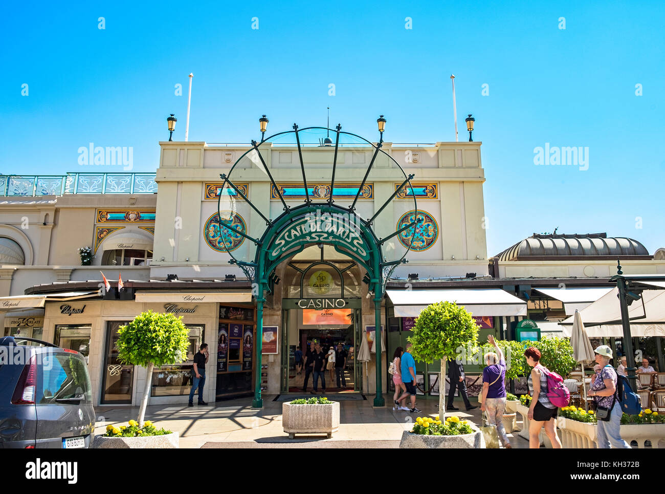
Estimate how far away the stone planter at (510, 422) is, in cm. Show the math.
Endpoints: (509, 413), (509, 433)
Real size ~ 38.5 cm
Apparent size = 433 - 413 = 20 px
Focal length ~ 440 px
Distance from the camera = focal length * real size / apparent size = 440 * 38.5 / 20 = 847.0 cm
